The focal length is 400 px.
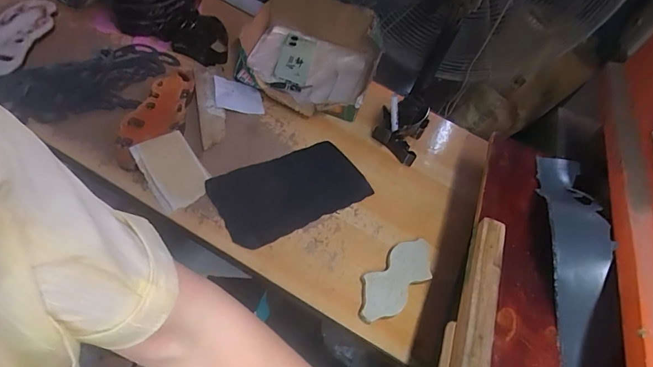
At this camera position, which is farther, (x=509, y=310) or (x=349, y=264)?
(x=349, y=264)

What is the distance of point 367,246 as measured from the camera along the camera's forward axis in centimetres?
74.0

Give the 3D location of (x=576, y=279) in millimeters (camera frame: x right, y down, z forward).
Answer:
(335, 129, 531)

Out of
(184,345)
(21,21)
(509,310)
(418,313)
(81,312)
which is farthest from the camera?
(21,21)

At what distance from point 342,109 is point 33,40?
2.204 feet

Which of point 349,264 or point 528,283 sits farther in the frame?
point 349,264

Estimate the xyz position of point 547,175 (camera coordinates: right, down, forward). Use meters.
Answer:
(0.380, -0.014, 0.679)

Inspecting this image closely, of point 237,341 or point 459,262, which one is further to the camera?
point 459,262

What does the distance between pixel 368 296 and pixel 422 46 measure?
755mm

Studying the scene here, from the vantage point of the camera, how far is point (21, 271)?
20.7 cm

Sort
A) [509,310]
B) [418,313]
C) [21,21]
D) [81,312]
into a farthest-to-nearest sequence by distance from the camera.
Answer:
[21,21], [418,313], [509,310], [81,312]

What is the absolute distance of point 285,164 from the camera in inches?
32.38

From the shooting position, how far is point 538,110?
5.453ft

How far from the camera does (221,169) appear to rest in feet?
2.495

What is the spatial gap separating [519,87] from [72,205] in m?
1.665

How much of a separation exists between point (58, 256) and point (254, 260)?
0.467 metres

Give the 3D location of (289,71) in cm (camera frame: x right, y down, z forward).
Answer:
(-8.8, -27.0, 95.0)

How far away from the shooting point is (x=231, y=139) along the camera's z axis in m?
0.802

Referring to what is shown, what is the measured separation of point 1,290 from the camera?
0.671 feet

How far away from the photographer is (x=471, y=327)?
494 millimetres

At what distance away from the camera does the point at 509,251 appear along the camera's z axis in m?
0.588

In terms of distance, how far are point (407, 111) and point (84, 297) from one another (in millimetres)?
810

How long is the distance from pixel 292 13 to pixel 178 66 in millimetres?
383
